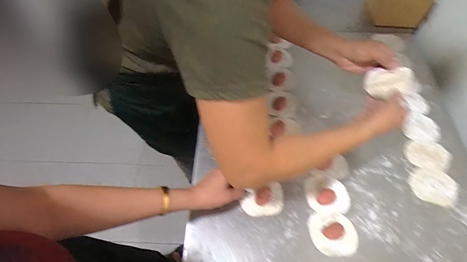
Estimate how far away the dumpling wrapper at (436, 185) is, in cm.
55.0
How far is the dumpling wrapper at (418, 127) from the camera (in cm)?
61.5
